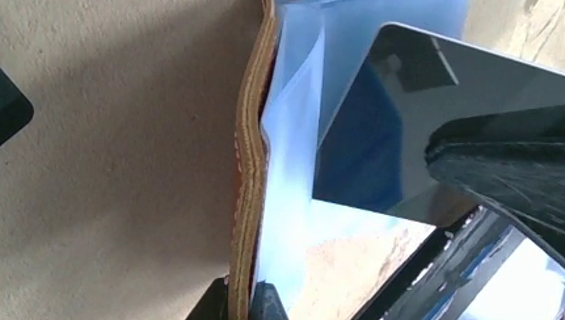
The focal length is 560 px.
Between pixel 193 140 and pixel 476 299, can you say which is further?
pixel 476 299

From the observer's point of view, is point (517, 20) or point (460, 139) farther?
point (517, 20)

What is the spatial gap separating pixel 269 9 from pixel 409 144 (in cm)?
5.6

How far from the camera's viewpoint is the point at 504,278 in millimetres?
468

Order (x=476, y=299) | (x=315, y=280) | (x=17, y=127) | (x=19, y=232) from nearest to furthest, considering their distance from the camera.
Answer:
(x=17, y=127) → (x=19, y=232) → (x=315, y=280) → (x=476, y=299)

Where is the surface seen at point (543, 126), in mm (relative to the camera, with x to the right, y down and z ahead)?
(65, -8, 141)

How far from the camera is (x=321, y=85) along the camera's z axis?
0.16m

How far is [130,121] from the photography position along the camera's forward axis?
14.0 cm

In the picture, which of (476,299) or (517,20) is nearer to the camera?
(517,20)

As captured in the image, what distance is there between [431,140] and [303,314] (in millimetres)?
129

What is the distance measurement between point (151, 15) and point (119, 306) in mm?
88

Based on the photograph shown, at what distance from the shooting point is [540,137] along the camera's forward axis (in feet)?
0.46

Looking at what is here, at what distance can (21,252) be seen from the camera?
5.32 inches

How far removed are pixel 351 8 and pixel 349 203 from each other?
61 millimetres

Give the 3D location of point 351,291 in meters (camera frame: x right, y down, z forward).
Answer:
(0.035, 0.067, 0.285)

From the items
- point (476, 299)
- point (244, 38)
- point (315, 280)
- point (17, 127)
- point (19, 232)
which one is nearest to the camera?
point (17, 127)

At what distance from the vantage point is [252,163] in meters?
0.11

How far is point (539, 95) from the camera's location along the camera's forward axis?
14.1 centimetres

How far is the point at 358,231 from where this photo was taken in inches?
10.05

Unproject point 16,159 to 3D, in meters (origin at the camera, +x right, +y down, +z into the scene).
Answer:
(-0.059, 0.000, 0.123)

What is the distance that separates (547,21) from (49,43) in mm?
255

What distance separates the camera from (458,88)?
148mm

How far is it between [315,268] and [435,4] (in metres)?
0.12
